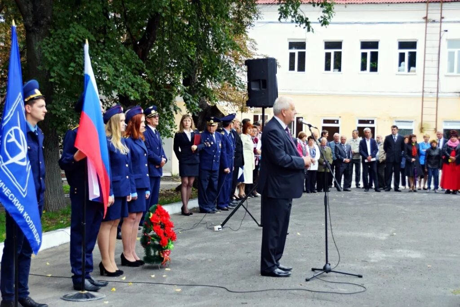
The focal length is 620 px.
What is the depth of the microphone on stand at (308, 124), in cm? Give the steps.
Opposite edges: (299, 118), (317, 129)
Physical span ≈ 27.4 cm
Apparent span = √((317 − 299)² + (129 − 118)²) = 21 px
Distance from the camera = focal length × physical span / apparent span = 620 × 27.4 / 21 = 809.0 cm
